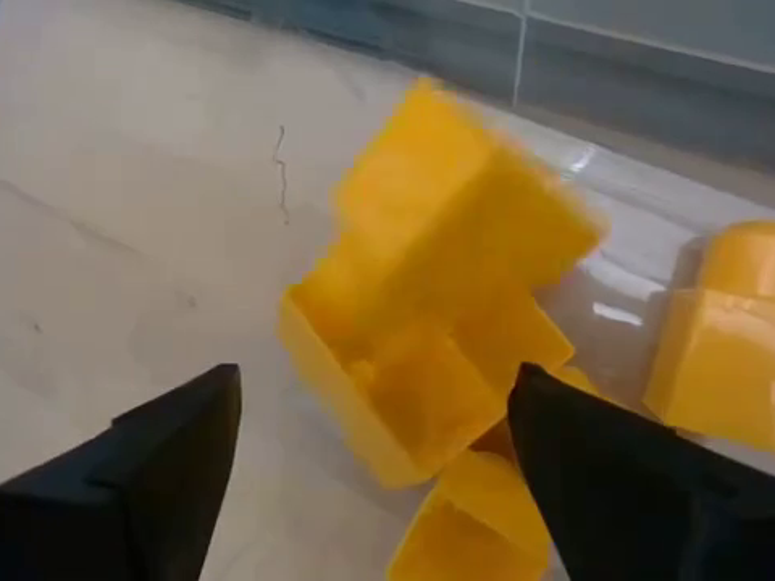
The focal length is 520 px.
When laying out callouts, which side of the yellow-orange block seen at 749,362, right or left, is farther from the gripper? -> right
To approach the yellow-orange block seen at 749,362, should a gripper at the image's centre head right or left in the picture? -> right
